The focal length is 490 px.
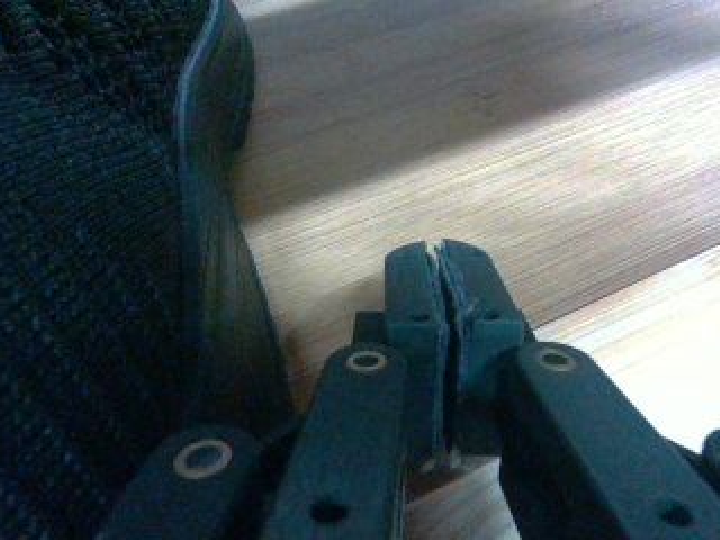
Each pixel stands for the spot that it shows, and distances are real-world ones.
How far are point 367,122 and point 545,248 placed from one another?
0.220ft

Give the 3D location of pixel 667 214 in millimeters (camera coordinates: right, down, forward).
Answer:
(81, -14, 123)

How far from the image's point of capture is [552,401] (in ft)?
0.20

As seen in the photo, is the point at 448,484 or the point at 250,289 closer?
the point at 448,484

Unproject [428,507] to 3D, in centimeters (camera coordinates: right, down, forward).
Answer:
(1.3, 4.4, 9.0)

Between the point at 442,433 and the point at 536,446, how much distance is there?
22 millimetres

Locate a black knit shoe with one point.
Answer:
(46,280)

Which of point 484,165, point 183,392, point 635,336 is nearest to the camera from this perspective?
point 183,392

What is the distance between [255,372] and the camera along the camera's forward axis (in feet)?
0.30

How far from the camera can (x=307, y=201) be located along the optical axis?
13.6cm

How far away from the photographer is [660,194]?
0.416 ft

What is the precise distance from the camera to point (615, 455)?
5.0 cm

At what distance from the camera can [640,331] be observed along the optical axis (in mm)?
107

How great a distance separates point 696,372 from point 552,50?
0.12 metres

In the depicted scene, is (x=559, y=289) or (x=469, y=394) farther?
(x=559, y=289)

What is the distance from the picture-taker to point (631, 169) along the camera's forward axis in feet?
0.43

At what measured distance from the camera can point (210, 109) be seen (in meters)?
0.12
